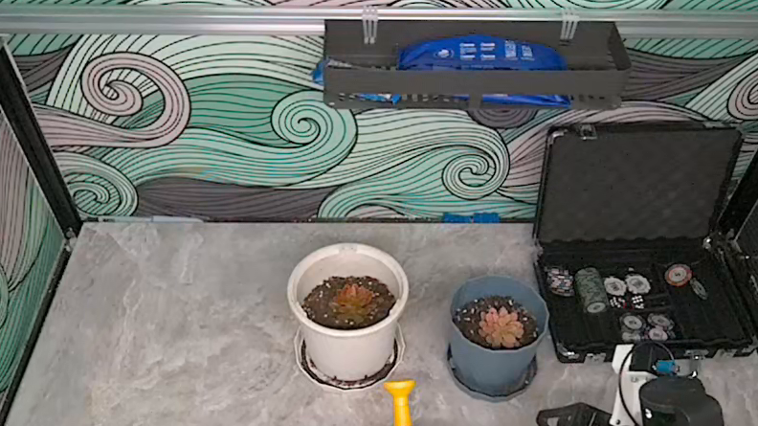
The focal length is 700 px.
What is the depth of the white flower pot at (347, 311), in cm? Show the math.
Real size: about 19.5 cm
Opposite edges: (347, 244), (347, 378)
Apparent size = 378 - 244 = 134 px
Depth = focal length * real size / apparent size = 700 * 19.5 / 134 = 101.9 cm
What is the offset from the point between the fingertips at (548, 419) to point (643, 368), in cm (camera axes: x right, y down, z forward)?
7.4, -7.3, -9.6
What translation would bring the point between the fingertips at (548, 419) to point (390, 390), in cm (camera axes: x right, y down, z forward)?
-18.4, -2.4, 7.0
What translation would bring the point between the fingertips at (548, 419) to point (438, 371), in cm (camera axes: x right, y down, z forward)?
-11.0, -2.7, 21.9
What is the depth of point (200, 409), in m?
1.00
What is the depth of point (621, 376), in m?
0.72
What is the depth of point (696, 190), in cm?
109.8
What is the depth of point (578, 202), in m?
1.10
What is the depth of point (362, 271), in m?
1.03
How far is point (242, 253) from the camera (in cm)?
118.9
